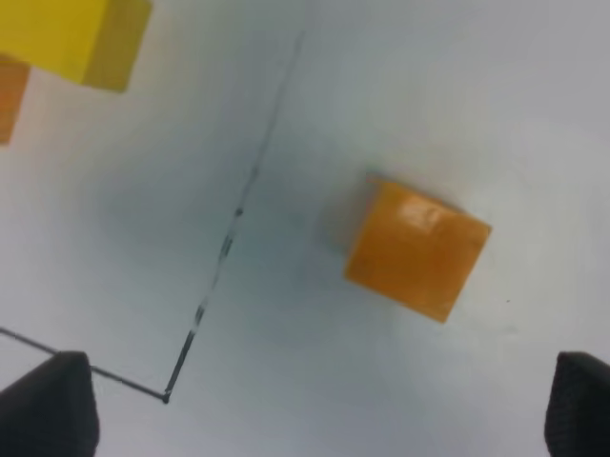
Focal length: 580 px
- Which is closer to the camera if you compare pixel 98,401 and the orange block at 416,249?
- the orange block at 416,249
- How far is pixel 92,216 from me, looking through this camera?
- ~25.1 centimeters
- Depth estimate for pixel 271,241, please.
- ~24.5 centimeters
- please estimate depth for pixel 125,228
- ~25.0 centimeters
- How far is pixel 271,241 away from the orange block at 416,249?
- ~6.8 centimeters
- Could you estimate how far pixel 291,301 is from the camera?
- ~24.9 centimeters
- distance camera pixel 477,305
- ~24.1 centimeters
